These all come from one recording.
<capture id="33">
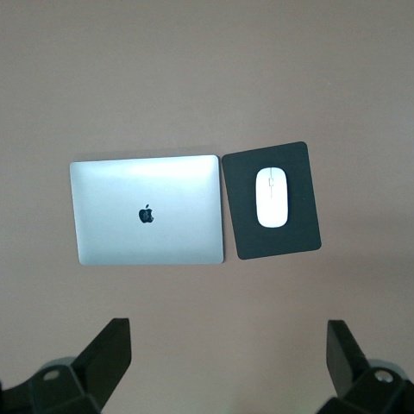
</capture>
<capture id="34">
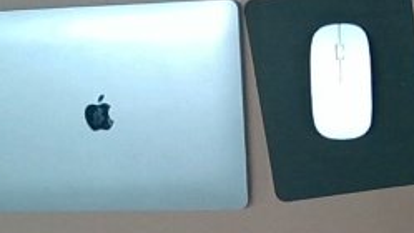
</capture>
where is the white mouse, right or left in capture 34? right
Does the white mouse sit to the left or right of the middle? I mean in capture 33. right
